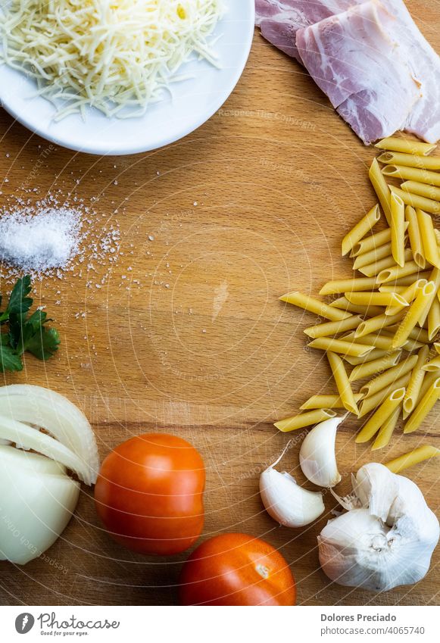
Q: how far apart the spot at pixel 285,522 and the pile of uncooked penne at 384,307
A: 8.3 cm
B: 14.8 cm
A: B: 14.8 cm
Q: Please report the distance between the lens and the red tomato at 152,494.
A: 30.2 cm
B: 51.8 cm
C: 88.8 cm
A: B: 51.8 cm
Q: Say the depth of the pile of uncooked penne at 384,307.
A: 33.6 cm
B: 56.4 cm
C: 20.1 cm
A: B: 56.4 cm
